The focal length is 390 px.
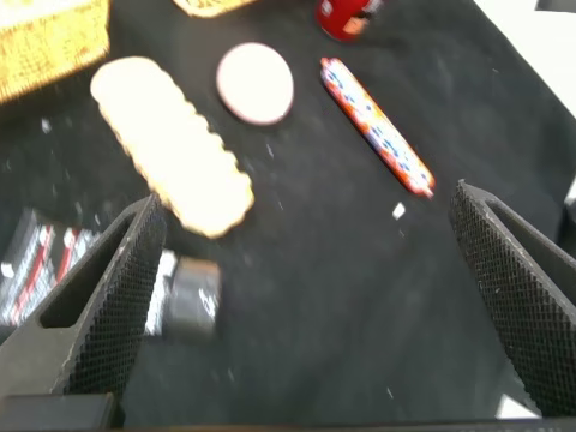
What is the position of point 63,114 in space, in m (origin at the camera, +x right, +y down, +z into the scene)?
(-0.164, -0.074, 0.275)

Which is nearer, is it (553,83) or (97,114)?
(97,114)

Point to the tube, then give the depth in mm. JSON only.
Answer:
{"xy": [388, 130], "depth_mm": 403}

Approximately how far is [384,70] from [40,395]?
1.612 feet

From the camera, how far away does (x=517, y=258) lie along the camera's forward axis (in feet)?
0.297

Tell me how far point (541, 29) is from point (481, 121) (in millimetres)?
298

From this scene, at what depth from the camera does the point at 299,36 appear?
1.399 feet

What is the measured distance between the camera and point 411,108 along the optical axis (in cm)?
47.5

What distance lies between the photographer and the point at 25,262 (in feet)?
0.741

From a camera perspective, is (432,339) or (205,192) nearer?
(205,192)

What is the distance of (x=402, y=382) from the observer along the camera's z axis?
32.7 centimetres

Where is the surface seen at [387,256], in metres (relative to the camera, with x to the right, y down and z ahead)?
(0.093, 0.038, 0.370)

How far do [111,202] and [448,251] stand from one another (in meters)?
0.329

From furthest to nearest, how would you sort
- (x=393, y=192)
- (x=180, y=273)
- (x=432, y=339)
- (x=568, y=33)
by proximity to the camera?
(x=568, y=33) → (x=393, y=192) → (x=432, y=339) → (x=180, y=273)

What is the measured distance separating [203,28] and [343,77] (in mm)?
148

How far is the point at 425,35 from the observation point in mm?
552

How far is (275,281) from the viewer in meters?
0.307

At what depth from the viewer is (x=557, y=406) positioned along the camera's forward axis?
0.079m
